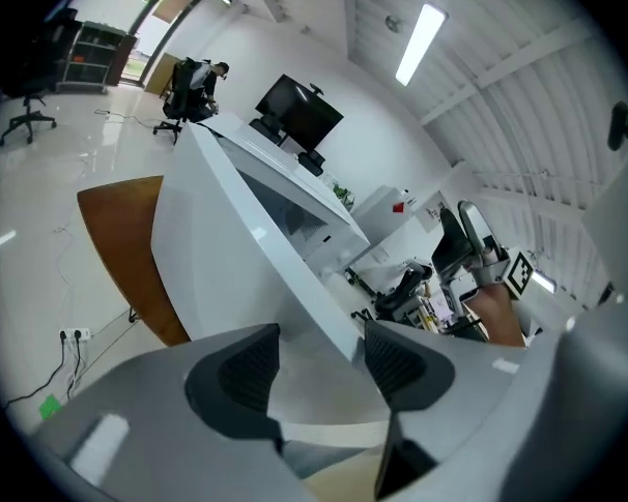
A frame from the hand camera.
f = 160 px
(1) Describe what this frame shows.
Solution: A tilted fisheye view of a bright white workspace, with gripper jaws in the foreground, a white table or counter, and a person seated in the background.
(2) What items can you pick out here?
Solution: A white counter, a brown panel, a power strip with cords, office chairs, a black screen, a seated person, ceiling lights and another gripper with a black-and-white marker.
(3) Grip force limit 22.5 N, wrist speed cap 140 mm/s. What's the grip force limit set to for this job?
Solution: The grip force limit is 22.5 N.
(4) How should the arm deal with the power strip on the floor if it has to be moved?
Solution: Unplug the cords first and lift it by its casing, not by the cables.
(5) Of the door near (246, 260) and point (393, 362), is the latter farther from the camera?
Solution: no
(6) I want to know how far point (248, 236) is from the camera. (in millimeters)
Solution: 95 mm
